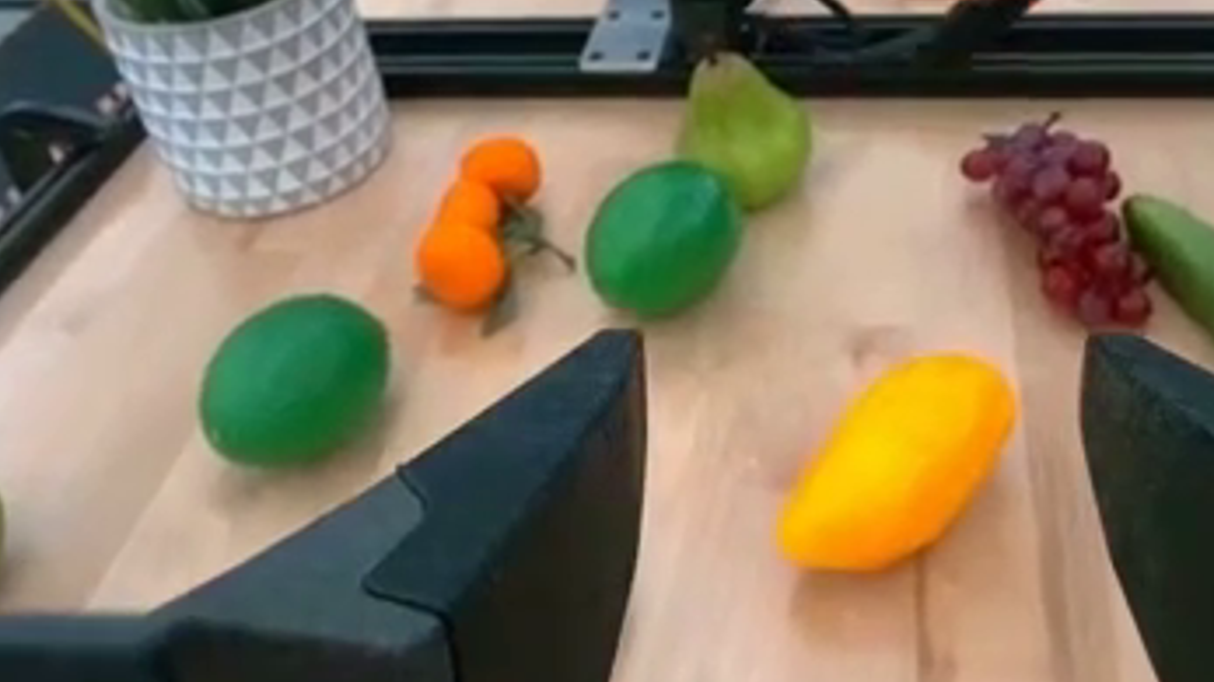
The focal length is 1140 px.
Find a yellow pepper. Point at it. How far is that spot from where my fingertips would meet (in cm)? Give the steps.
Where the fingertips would meet: at (862, 391), depth ≈ 11.0 cm
Yellow pepper: at (897, 459), depth ≈ 42.0 cm
Forward = object depth - fingertip depth = 42.0 - 11.0 = 31.0 cm
Right of the fingertips ≈ 4.2 cm
Down from the fingertips ≈ 8.0 cm
Straight-line distance = sqrt(forward^2 + right^2 + down^2) = sqrt(31.0^2 + 4.2^2 + 8.0^2) = 32.3 cm
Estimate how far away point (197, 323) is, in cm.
57.6
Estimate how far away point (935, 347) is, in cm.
52.9
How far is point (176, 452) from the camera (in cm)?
50.7
